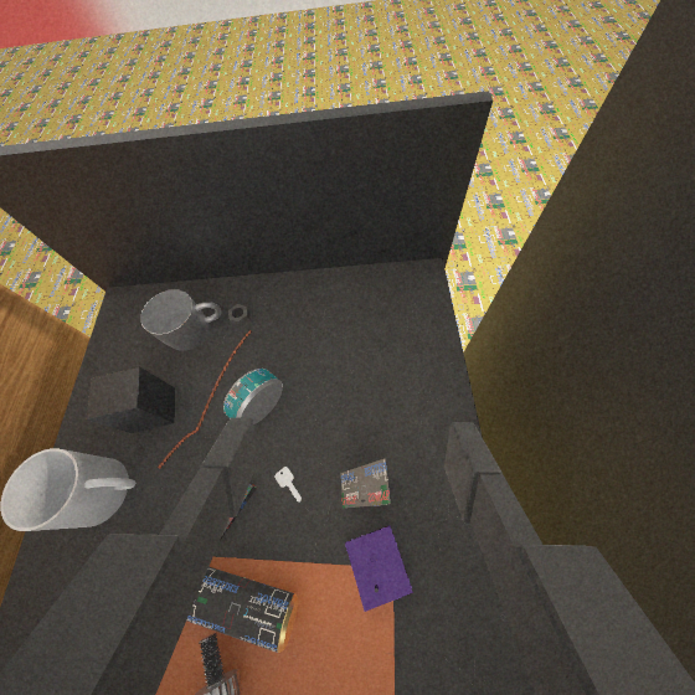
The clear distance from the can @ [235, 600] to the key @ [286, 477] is 10 centimetres.
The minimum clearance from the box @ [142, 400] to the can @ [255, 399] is 10 centimetres.
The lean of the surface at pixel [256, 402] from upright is 1 degree.
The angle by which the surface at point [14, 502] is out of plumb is 0 degrees.
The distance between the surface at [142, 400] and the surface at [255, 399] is 15 centimetres.
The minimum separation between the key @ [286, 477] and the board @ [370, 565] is 8 centimetres.
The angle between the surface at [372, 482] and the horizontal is 64 degrees.
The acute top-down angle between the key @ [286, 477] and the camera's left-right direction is 52 degrees.
